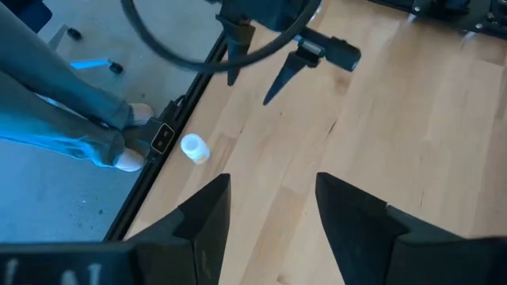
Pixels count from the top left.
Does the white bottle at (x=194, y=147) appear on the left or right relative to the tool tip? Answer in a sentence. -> Aligning the TCP with the white bottle at (x=194, y=147) requires a shift to the left.
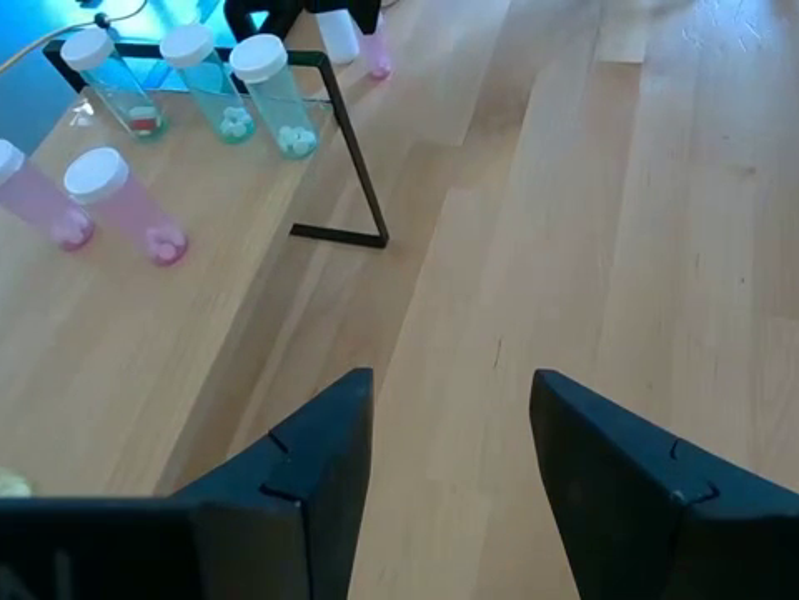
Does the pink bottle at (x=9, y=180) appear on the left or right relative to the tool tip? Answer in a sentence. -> Aligning the TCP with the pink bottle at (x=9, y=180) requires a shift to the left.
